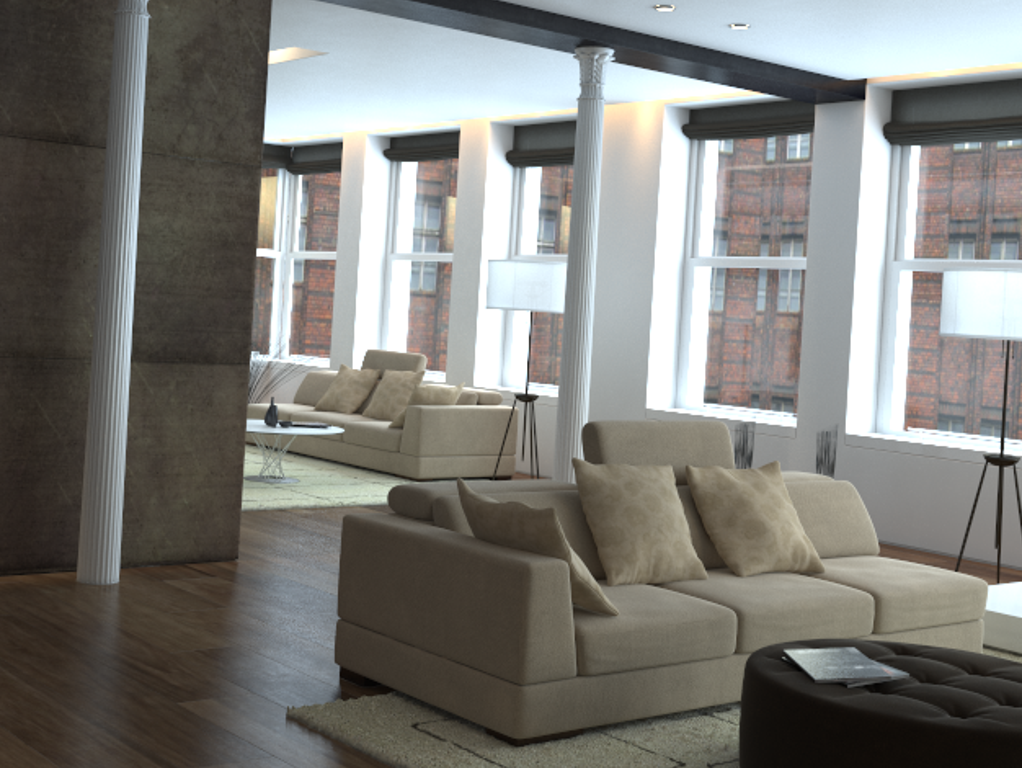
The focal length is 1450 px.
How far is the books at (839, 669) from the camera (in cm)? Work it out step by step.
Endpoints: (783, 652), (909, 677)
True size: about 37.5 cm
Apparent size = sqrt((909 - 783)^2 + (677 - 652)^2) = 128 px
Depth = focal length * true size / apparent size = 1450 * 37.5 / 128 = 424.8 cm
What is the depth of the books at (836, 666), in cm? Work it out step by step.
Endpoints: (790, 660), (902, 671)
True size: about 32.7 cm
Apparent size = sqrt((902 - 790)^2 + (671 - 660)^2) = 113 px
Depth = focal length * true size / apparent size = 1450 * 32.7 / 113 = 419.6 cm
